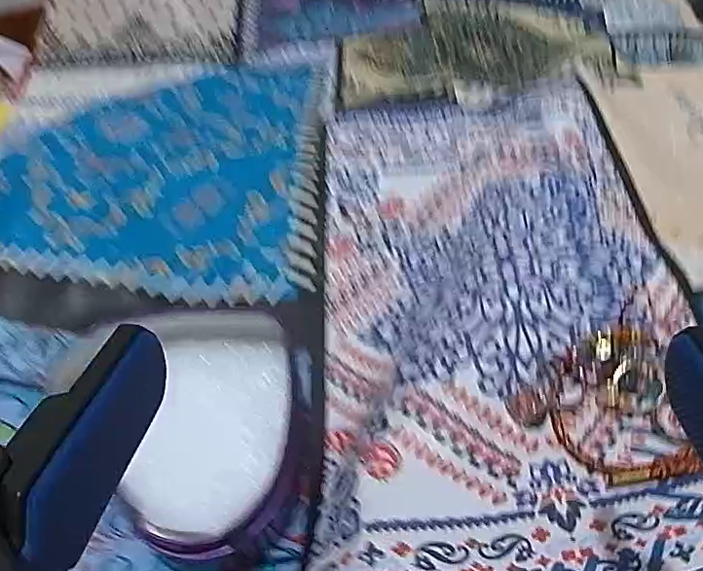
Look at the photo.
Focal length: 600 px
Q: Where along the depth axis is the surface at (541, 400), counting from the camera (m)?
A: It's about 0.202 m away.
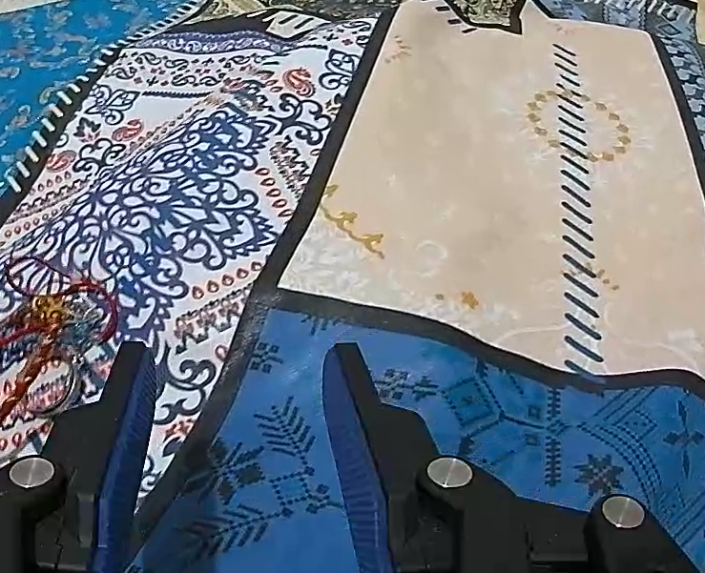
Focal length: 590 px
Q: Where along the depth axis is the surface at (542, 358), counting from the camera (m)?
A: It's about 0.177 m away.
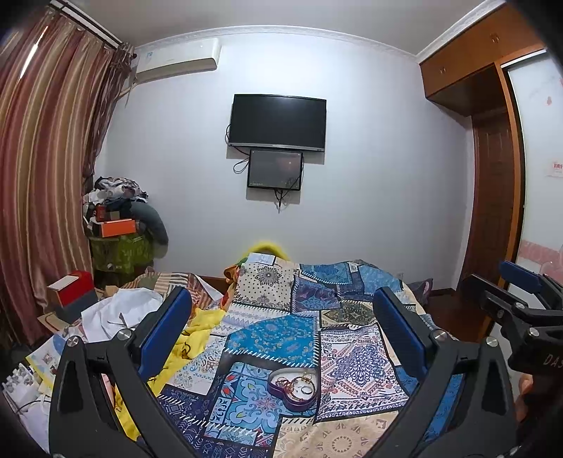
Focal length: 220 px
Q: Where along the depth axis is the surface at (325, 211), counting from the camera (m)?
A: It's about 1.698 m away.
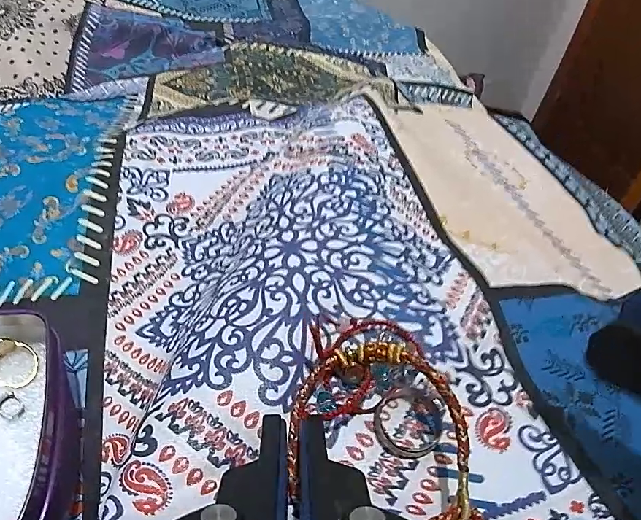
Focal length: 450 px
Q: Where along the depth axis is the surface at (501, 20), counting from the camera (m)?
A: It's about 1.660 m away.
